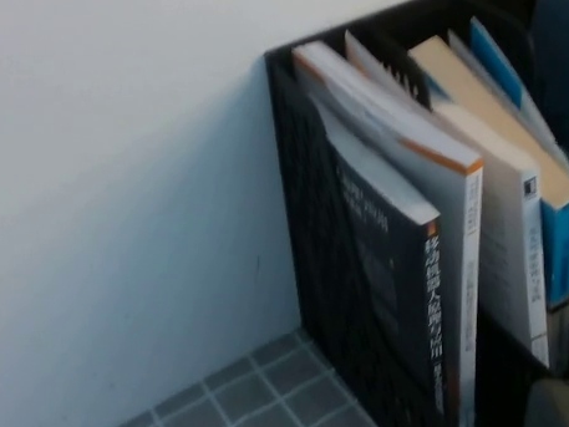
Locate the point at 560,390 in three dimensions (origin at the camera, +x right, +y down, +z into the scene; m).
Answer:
(0.038, 0.024, 0.103)

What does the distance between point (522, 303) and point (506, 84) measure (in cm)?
15.2

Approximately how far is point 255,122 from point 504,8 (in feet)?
0.773

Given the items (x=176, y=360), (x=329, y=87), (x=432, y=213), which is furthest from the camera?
(x=176, y=360)

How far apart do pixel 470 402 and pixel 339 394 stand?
0.144 metres

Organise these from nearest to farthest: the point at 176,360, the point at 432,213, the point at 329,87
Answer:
the point at 432,213
the point at 329,87
the point at 176,360

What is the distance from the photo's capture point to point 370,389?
0.599 m

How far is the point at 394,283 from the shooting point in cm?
48.3

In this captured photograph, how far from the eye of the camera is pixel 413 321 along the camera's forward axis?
0.481m

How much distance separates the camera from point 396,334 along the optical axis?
0.515 meters

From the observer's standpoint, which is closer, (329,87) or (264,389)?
(329,87)

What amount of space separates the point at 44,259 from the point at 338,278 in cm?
21.4

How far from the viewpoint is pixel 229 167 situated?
583 millimetres

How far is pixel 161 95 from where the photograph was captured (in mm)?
522

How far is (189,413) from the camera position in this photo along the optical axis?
64.9 centimetres

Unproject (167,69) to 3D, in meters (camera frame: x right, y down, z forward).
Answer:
(-0.079, -0.098, 0.515)

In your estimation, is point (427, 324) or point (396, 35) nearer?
point (427, 324)

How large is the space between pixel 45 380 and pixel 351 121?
311 millimetres

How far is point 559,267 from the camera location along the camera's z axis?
0.496 metres

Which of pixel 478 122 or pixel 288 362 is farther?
pixel 288 362

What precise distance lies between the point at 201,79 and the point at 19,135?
12.9cm

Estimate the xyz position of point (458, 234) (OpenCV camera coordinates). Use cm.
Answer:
(10.3, 1.3, 44.3)

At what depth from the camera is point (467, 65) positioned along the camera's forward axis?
0.546 metres
